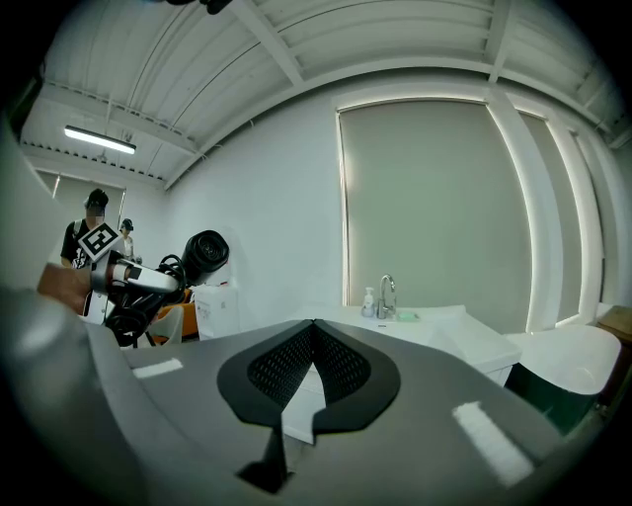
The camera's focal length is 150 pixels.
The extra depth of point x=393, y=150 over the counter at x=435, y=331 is 0.441 meters.
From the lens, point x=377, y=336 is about 0.079 meters away.
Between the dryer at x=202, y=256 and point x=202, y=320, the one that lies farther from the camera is point x=202, y=320.
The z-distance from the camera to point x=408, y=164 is 0.872 meters.
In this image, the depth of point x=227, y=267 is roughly 1.245 meters.
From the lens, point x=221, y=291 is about 1.113 meters away.
